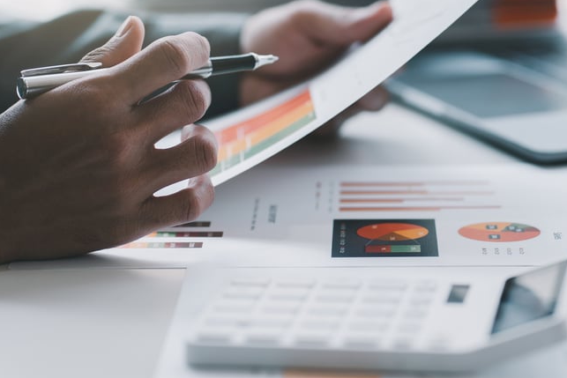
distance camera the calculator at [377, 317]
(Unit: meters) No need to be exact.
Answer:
0.62 m
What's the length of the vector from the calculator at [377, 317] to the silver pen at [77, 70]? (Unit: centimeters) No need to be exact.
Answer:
20 cm
